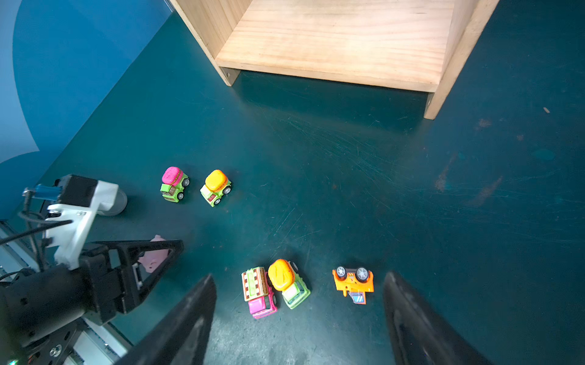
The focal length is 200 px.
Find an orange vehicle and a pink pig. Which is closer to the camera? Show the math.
Orange vehicle: pixel (354, 280), depth ≈ 22.4 cm
Pink pig: pixel (153, 257), depth ≈ 25.8 cm
Depths: 22.4 < 25.8
Closer to the camera: orange vehicle
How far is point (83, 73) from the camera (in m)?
0.524
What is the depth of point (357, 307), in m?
0.237
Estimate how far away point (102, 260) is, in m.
0.208
